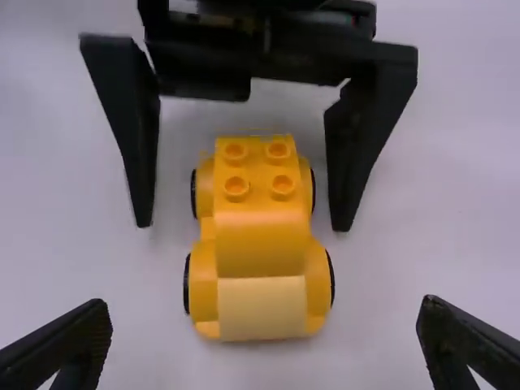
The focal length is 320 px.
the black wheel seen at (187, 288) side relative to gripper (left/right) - left
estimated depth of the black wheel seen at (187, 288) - 120 millimeters
